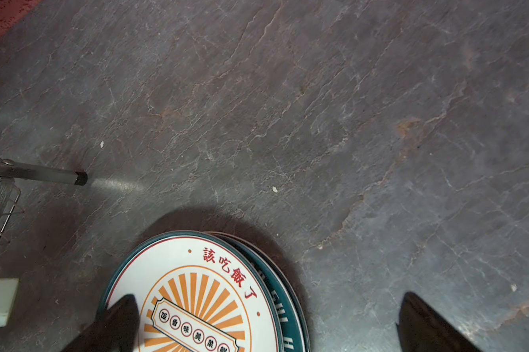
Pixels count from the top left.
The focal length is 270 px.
the teal-banded plate near (281, 292) horizontal side vs hand: right
